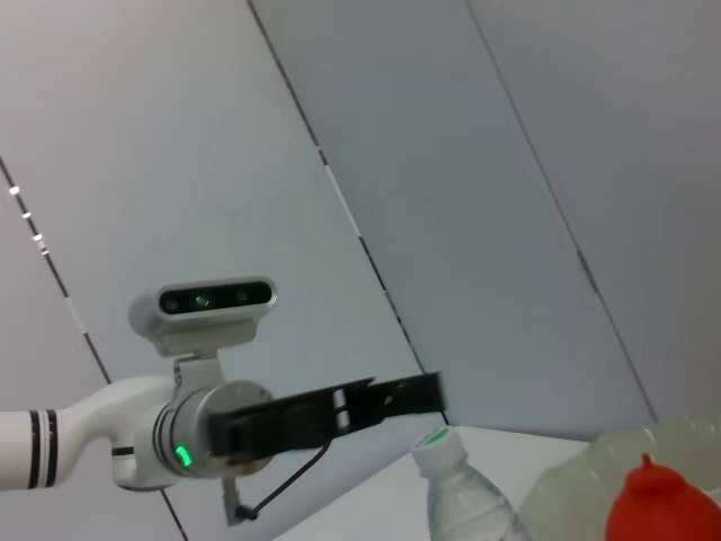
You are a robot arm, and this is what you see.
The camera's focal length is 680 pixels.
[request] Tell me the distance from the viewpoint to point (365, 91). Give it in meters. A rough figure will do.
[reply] 0.83 meters
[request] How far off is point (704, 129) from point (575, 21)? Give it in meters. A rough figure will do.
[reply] 0.14 meters
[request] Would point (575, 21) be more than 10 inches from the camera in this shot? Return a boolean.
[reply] true
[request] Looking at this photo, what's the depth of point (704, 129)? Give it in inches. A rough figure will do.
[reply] 20 inches
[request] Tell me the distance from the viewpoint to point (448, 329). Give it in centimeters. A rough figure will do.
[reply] 91 centimeters
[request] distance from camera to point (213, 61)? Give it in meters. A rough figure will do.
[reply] 0.92 meters
